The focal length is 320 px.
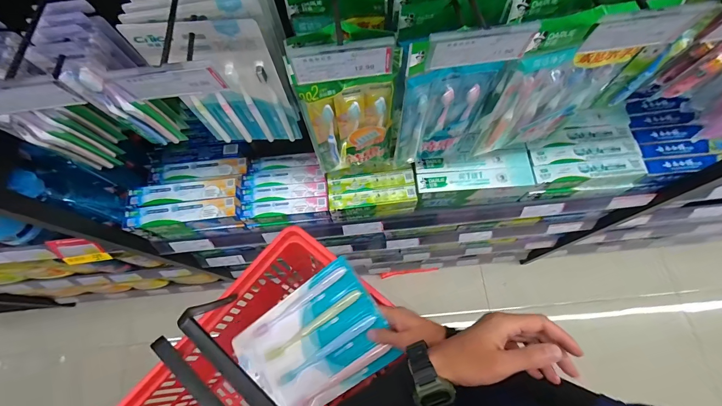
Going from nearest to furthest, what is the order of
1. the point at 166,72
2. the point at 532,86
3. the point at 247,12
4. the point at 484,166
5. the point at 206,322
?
the point at 166,72 < the point at 247,12 < the point at 532,86 < the point at 206,322 < the point at 484,166

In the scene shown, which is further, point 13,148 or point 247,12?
point 13,148

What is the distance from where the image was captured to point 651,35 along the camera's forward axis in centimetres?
32.2

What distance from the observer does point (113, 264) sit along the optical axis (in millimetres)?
954

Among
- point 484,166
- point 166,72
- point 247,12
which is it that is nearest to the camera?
point 166,72

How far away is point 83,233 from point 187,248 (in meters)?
0.206

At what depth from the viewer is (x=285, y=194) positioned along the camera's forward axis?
69.0 centimetres

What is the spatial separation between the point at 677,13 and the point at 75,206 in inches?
33.94

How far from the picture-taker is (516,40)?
315 millimetres

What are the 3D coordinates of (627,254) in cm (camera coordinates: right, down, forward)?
(113.4, 21.8, 137.9)

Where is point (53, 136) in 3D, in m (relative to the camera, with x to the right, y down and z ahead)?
(-0.436, -0.094, 0.460)

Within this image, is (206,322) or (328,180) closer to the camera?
(206,322)

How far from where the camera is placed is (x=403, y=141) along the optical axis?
54.5 cm

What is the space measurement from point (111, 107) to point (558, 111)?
663 mm

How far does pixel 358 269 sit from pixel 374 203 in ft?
2.100

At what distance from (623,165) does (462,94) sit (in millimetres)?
441

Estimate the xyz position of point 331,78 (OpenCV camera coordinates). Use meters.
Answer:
(-0.032, -0.131, 0.342)

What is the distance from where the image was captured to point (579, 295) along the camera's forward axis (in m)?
1.658

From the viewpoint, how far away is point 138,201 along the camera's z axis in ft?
2.223

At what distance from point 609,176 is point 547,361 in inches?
20.36

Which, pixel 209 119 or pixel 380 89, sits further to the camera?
pixel 209 119

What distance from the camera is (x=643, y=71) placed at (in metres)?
0.456

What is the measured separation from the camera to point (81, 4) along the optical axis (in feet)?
1.276
